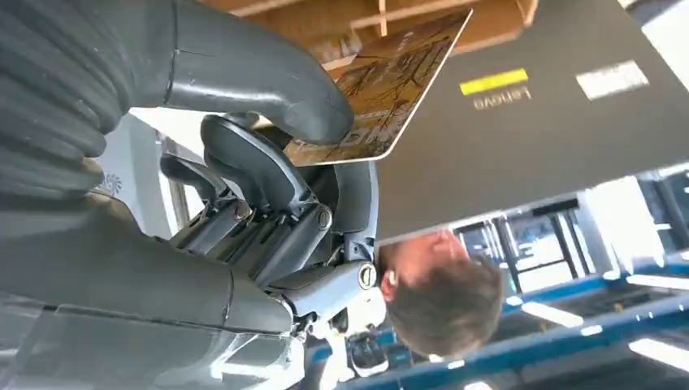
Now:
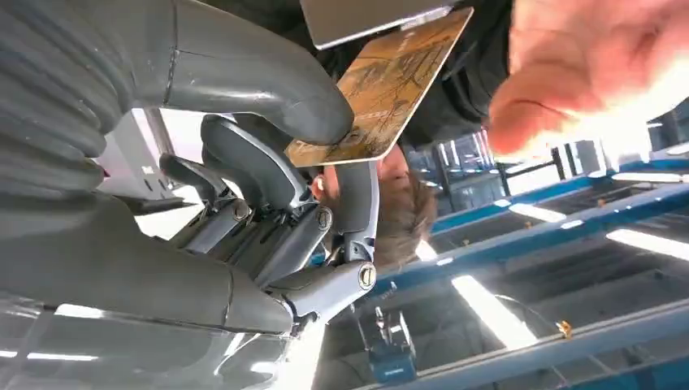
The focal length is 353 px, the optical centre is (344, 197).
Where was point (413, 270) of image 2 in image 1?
[421, 372]
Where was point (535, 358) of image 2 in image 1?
out of view
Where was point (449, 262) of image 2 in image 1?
[461, 365]
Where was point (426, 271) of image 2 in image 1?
[436, 374]
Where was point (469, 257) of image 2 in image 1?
[482, 361]
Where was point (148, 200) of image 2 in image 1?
hidden
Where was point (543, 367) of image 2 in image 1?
out of view
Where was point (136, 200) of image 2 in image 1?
hidden
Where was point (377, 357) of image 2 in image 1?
out of view
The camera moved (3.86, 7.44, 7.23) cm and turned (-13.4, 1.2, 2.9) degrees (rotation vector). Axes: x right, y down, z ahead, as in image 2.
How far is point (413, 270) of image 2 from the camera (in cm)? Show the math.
Match in image 1: (421, 372)
Lens distortion: small
Corrected for the turn = (421, 372) rotated by (13.4, -1.2, -2.9) degrees = (414, 274)
Shift in y = 274 - 270 = 4 px, too small to triangulate
Depth by eye ≈ 375.3 cm
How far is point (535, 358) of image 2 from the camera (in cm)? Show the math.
Match in image 1: out of view, so can't triangulate
Depth by eye ≈ 224.3 cm
